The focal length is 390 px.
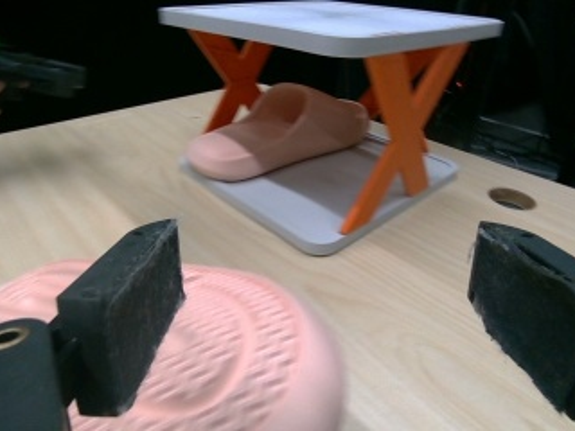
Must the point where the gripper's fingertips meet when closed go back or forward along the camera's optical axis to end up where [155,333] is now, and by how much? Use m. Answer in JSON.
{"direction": "back", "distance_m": 0.030}

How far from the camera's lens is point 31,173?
0.445 metres

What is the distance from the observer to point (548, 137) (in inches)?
80.36

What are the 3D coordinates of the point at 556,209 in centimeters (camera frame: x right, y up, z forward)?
(29.0, 0.7, 41.6)

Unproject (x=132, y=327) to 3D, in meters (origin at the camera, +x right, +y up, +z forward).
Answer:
(-0.028, -0.020, 0.071)

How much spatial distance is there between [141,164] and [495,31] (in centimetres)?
41.1

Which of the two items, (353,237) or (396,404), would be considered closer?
(396,404)

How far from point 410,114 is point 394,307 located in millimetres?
159

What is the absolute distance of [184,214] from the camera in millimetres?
383

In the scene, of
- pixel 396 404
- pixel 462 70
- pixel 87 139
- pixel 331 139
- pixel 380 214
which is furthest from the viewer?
pixel 462 70

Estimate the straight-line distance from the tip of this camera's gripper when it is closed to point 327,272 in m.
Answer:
0.211

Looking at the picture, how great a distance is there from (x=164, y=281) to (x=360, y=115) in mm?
460

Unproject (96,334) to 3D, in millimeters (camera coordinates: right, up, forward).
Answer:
(-31, -19, 63)

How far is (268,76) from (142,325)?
191.0 cm

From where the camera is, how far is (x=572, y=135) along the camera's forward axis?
1.922 m

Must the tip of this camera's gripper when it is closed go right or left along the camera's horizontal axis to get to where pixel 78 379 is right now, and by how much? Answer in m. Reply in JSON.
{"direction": "left", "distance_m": 0.044}

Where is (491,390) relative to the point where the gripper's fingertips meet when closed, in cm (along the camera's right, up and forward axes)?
(11.3, -9.9, 12.0)

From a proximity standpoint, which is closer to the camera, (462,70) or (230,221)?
(230,221)

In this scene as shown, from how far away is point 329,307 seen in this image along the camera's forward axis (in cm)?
28.4

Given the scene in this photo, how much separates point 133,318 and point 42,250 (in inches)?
12.35

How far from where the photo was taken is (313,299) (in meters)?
0.292

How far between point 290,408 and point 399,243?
261 millimetres

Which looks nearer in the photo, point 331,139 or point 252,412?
point 252,412

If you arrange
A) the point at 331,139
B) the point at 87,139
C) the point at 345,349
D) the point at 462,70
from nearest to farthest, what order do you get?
the point at 345,349
the point at 331,139
the point at 87,139
the point at 462,70

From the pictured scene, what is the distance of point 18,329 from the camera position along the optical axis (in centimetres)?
6.2

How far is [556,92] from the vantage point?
1938 mm

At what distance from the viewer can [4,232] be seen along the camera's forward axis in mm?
349
